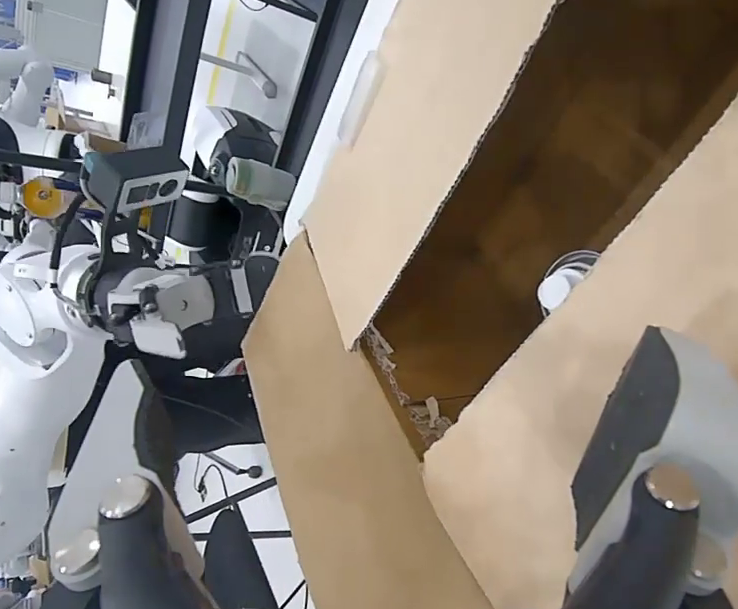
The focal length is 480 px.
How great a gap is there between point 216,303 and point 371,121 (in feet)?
0.749

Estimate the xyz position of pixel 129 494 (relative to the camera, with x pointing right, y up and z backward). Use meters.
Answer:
(-0.039, -0.031, -0.079)

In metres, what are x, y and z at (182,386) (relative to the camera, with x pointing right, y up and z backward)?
(-0.334, -0.151, -0.880)

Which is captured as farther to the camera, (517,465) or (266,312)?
(266,312)

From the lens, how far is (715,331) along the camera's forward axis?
0.397ft

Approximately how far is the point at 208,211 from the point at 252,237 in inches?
5.15

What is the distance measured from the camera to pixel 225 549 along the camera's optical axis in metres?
1.155

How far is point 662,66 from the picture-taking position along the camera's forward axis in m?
0.268

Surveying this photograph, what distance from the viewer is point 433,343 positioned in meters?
0.289

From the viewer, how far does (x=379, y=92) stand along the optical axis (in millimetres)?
254

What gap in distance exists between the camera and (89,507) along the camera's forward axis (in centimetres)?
8.4

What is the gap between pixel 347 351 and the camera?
0.904ft

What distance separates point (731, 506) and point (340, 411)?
224 mm

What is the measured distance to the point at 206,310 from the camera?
0.414m

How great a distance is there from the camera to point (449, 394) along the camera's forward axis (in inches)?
10.38

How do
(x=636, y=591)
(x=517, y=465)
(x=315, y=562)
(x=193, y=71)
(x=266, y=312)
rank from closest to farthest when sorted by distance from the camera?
1. (x=636, y=591)
2. (x=517, y=465)
3. (x=315, y=562)
4. (x=266, y=312)
5. (x=193, y=71)

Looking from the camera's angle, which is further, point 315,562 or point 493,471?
point 315,562

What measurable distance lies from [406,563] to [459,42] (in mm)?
236

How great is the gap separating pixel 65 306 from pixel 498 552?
0.395m

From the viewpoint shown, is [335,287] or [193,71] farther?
[193,71]

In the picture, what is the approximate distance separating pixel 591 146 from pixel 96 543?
327 millimetres

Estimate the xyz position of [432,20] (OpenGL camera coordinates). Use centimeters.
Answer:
(2.8, 12.9, -21.6)

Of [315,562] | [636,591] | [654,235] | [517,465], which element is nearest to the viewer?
[636,591]
